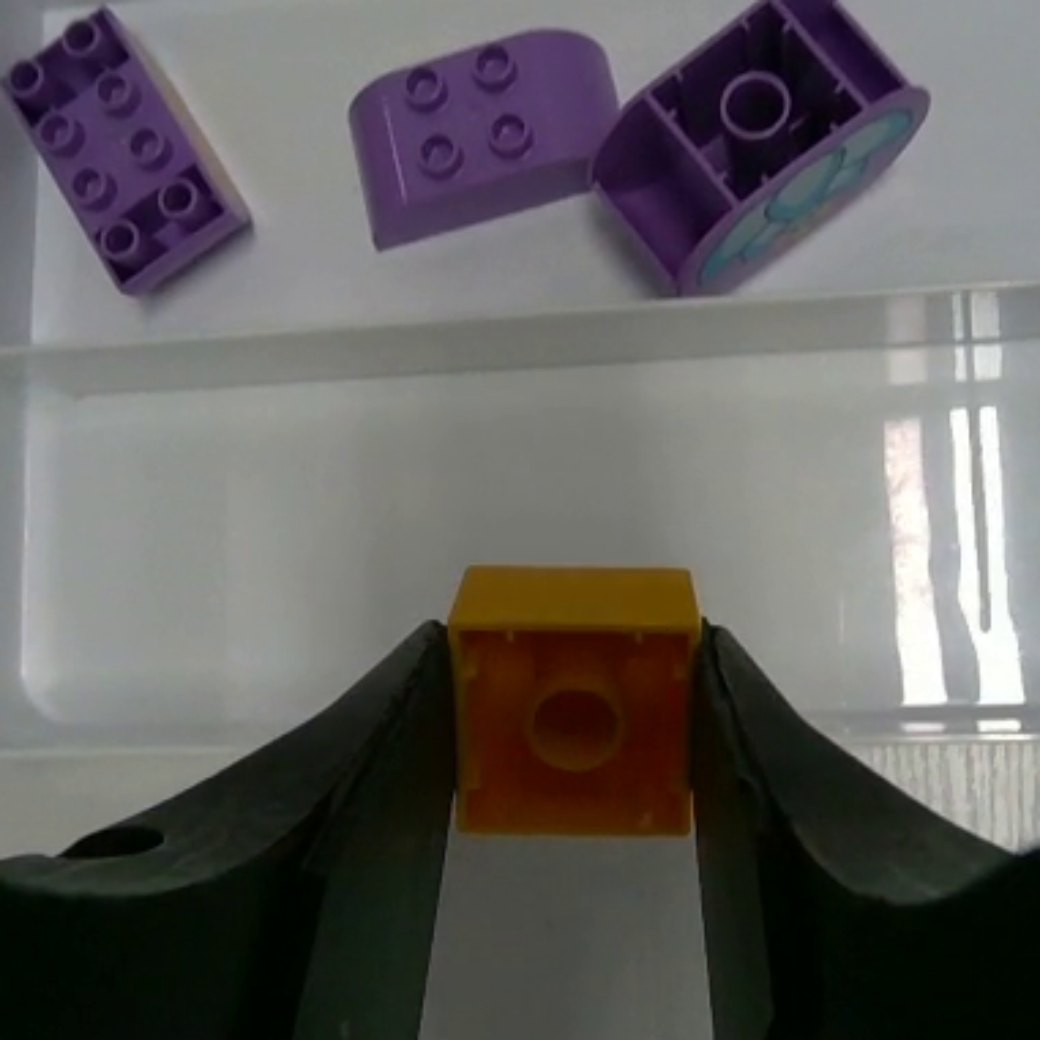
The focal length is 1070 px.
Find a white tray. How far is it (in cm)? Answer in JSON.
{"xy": [959, 528], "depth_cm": 23.3}
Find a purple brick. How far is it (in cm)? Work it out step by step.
Position in the image: (487, 132)
Opposite edges: (361, 167), (616, 95)
Size in the image = sqrt((616 - 361)^2 + (167 - 95)^2) = 265 px
Real size: about 6.0 cm
Depth = focal length * real size / size in the image = 1070 * 6.0 / 265 = 24.2 cm
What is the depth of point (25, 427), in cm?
26.0
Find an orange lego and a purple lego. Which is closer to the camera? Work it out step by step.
Orange lego: pixel (571, 653), depth: about 13.2 cm
Purple lego: pixel (135, 167), depth: about 24.3 cm
Depths: 13.2 < 24.3
Closer to the camera: orange lego
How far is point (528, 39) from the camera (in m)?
0.233
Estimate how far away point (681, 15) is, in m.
0.250
